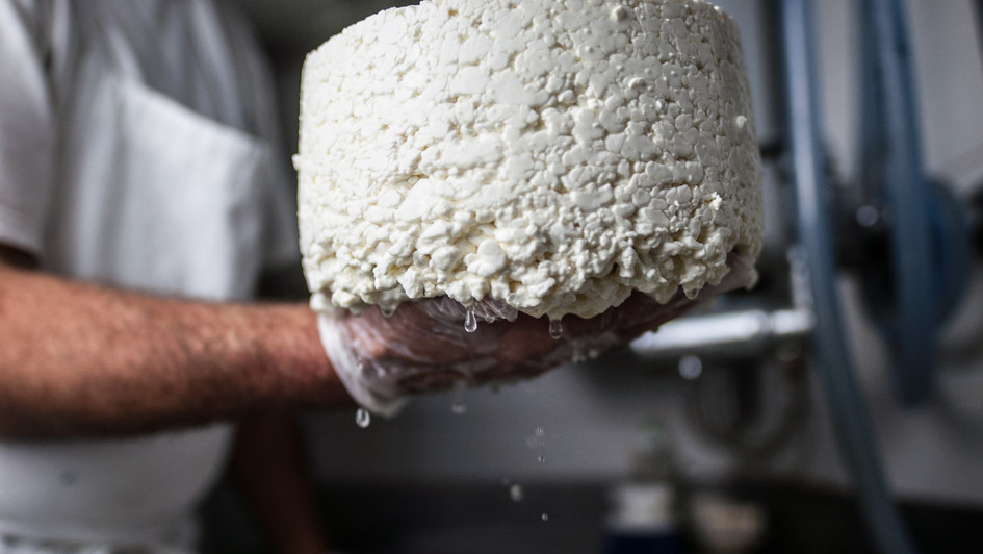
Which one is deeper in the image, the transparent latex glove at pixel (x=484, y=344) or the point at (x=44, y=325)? It's the point at (x=44, y=325).
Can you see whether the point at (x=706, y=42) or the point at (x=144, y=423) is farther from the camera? Looks like the point at (x=144, y=423).
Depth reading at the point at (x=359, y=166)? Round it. Approximately 14 inches.
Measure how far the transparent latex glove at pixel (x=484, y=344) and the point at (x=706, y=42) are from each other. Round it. approx 6 inches
